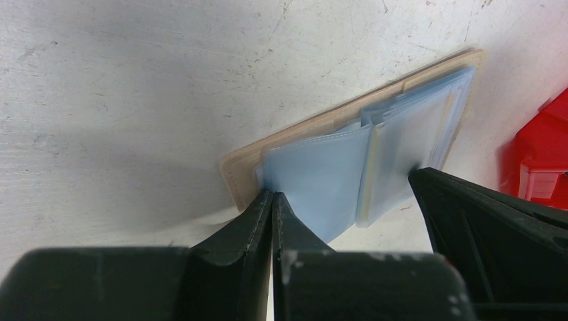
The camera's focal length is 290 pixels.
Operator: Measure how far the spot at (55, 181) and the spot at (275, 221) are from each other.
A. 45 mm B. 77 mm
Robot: B.
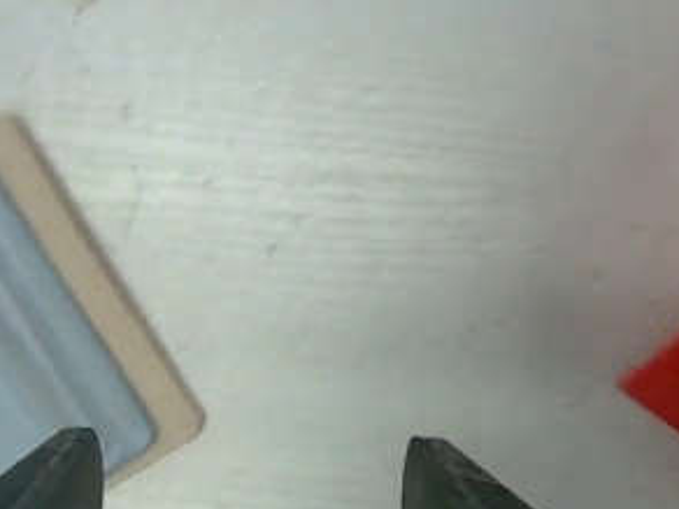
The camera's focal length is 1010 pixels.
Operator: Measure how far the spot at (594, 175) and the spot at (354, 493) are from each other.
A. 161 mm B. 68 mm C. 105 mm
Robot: C.
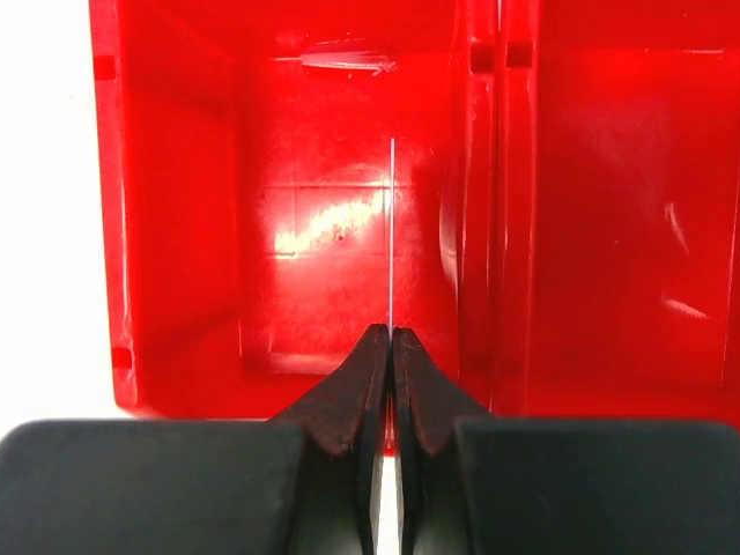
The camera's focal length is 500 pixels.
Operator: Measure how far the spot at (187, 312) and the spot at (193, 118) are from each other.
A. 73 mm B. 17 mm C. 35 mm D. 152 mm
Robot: A.
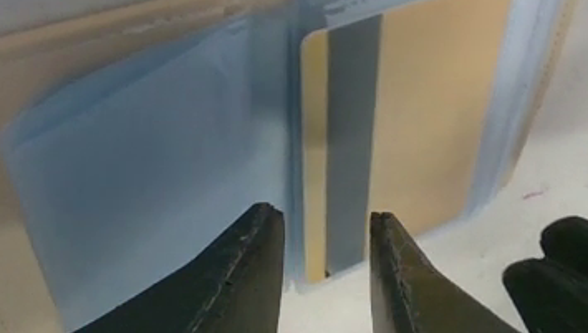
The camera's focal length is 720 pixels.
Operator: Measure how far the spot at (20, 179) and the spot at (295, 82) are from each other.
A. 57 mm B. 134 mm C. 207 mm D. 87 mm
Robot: A.
